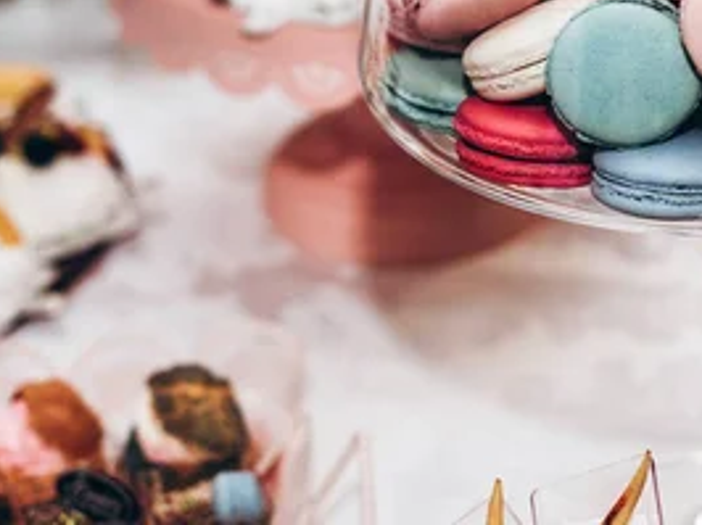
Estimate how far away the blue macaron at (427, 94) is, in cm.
88.0
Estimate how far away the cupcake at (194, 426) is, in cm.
102.2
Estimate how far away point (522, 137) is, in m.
0.838
